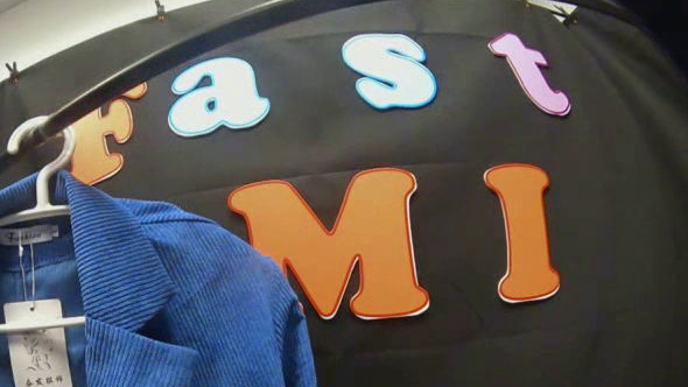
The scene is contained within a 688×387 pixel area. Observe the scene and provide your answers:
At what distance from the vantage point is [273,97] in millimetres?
834

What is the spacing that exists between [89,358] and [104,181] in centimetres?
70.7

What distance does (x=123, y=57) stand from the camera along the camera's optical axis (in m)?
0.83

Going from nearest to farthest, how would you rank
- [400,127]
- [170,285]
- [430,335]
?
[170,285], [430,335], [400,127]

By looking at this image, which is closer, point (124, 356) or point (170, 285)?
point (124, 356)

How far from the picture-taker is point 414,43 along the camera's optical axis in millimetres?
896

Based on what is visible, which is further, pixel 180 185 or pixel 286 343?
pixel 180 185

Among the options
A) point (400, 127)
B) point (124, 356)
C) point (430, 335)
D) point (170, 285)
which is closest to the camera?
point (124, 356)

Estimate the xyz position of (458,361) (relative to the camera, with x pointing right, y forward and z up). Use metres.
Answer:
(0.264, 0.685, -0.352)

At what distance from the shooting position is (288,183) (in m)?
0.77

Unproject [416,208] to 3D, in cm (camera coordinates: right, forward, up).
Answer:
(15.0, 77.0, -2.6)

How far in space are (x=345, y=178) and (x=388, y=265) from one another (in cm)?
21.0

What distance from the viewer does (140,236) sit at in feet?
0.81

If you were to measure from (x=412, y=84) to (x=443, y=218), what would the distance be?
1.155 feet

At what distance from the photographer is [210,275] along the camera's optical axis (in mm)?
277

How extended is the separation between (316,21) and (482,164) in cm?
55.3

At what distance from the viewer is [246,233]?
0.74 meters

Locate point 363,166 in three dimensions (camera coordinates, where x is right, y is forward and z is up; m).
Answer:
(0.042, 0.790, 0.065)

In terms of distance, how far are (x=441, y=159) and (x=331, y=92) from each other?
283mm

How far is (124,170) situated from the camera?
768 mm

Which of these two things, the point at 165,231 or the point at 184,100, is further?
the point at 184,100

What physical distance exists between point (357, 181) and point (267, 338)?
532mm

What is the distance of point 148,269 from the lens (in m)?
0.24
